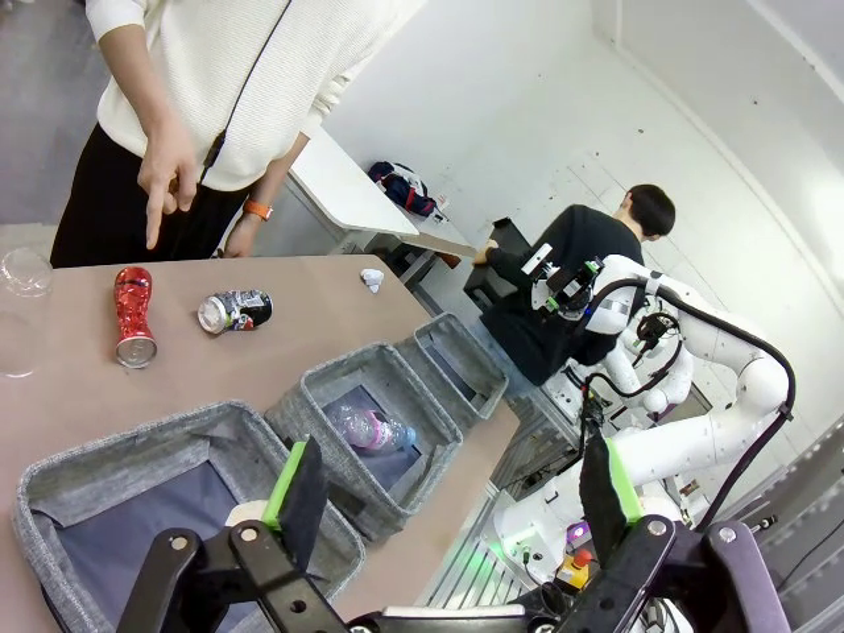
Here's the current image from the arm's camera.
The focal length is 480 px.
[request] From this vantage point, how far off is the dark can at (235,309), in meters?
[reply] 0.642m
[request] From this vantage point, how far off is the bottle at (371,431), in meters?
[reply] 0.657m
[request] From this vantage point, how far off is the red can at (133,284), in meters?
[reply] 0.509m
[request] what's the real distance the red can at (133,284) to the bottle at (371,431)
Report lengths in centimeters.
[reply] 37.5cm
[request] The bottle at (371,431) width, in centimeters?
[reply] 6.1cm
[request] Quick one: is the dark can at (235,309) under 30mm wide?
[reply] No
